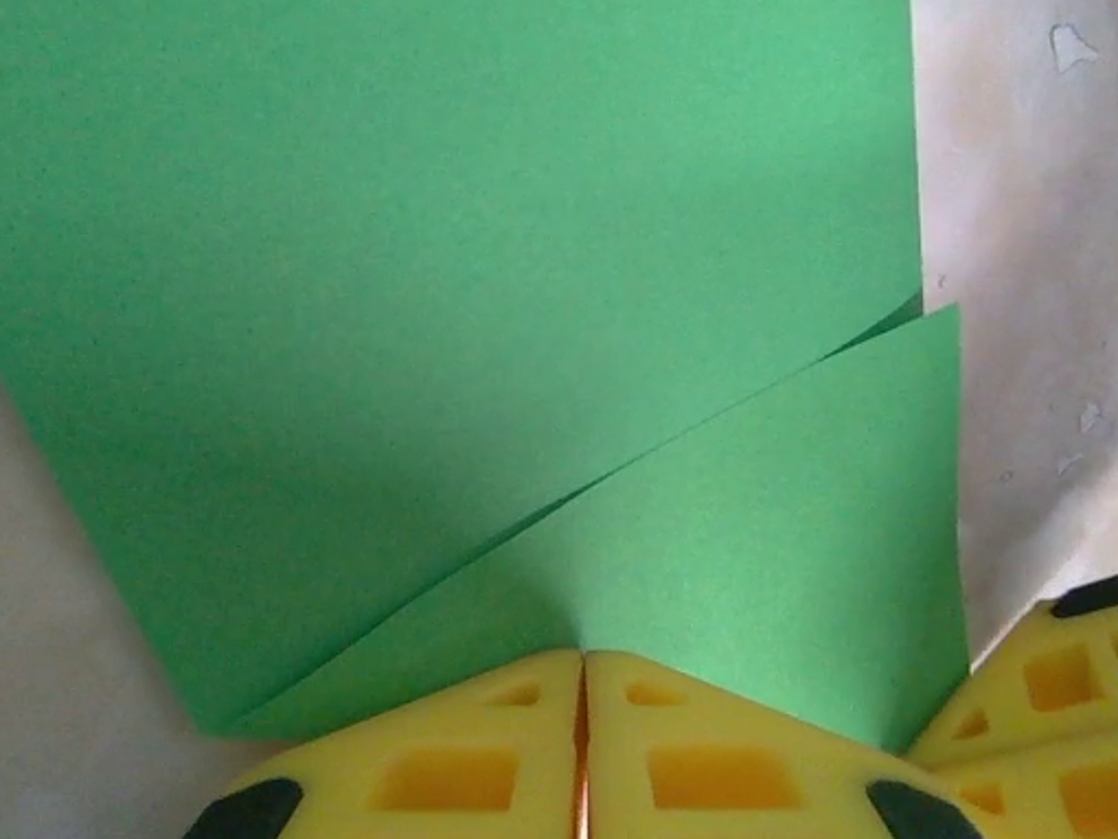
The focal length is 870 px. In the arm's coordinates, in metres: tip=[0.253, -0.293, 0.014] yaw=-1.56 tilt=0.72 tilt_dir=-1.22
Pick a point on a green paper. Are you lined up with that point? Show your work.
Green paper: pixel (371, 189)
Going straight down, the gripper lands at: (576, 688)
Offset right in the picture ≈ -0.022 m
Offset up in the picture ≈ 0.053 m
Picture right, in the arm's axes = (cos(yaw), sin(yaw)) = (cos(-1.56), sin(-1.56)) = (0.011, -1.000)
Picture up, in the arm's axes = (-sin(yaw), cos(yaw)) = (1.000, 0.011)
Move = offset right × picture right + offset up × picture up = -0.022 × (0.011, -1.000) + 0.053 × (1.000, 0.011) = (0.053, 0.023) m
Target = tip + move = (0.253, -0.293) + (0.053, 0.023) = (0.306, -0.270) m
Length of the move = √(0.053² + 0.023²) = 0.058 m
Lined up (within 0.02 m)? 0.058 ≥ 0.02, so no
